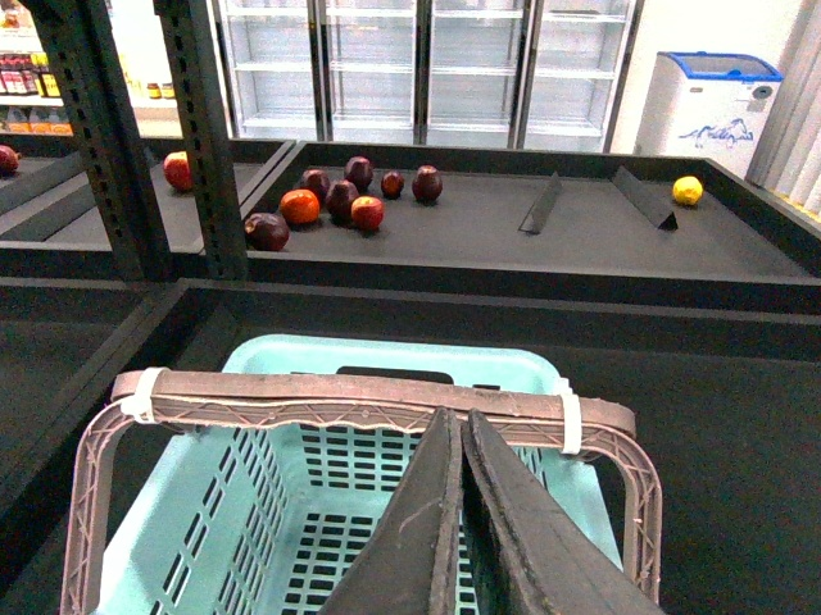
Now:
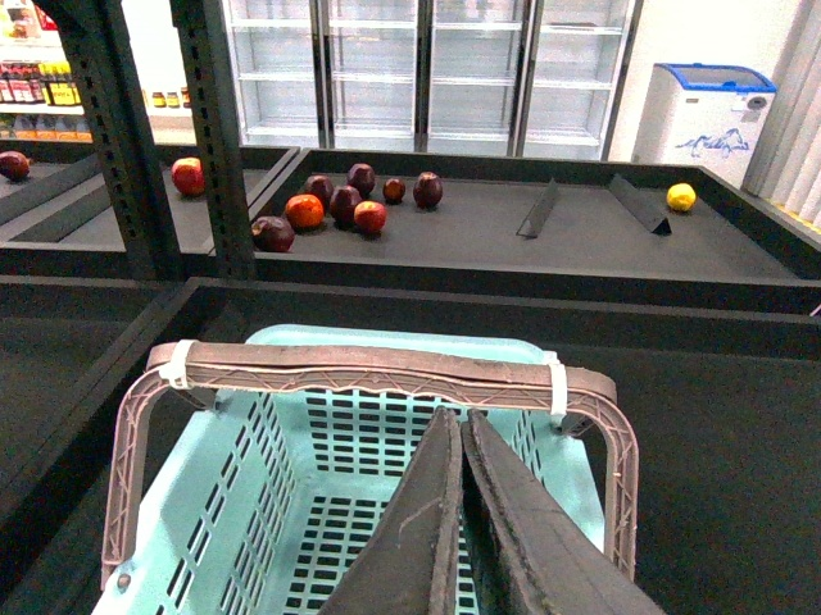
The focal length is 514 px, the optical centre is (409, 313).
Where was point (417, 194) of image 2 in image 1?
[416, 188]
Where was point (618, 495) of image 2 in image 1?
[639, 542]
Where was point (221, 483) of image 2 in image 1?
[203, 512]
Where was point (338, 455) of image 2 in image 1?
[332, 470]
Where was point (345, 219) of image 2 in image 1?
[342, 215]
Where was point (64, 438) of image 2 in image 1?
[42, 454]
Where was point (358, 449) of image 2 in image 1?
[353, 464]
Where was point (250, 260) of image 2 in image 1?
[242, 260]
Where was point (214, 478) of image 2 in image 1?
[195, 508]
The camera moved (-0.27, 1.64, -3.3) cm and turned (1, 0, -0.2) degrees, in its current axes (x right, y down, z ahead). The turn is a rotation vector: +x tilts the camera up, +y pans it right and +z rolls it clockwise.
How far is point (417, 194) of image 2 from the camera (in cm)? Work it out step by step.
In image 1: (416, 188)
Lens distortion: small
Without the rotation = (416, 188) rotated by (-1, 0, 0.2) degrees = (416, 197)
Shift in y = 197 − 194 = 3 px, too small to triangulate
Estimated depth ≈ 136.2 cm
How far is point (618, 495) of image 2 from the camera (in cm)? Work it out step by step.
In image 1: (639, 542)
Lens distortion: small
Without the rotation = (639, 542) rotated by (-1, 0, 0.2) degrees = (640, 554)
Shift in y = 554 − 495 = 59 px
Pixels from centre = 554 − 313 = 241 px
Depth = (focal length × move down − pixels from centre × move ahead) ÷ shift = (514 × 1.64 − 241 × (-3.3)) ÷ 59 = (842.96 − (-795.3)) ÷ 59 = 1638.26 ÷ 59 = 27.8 cm
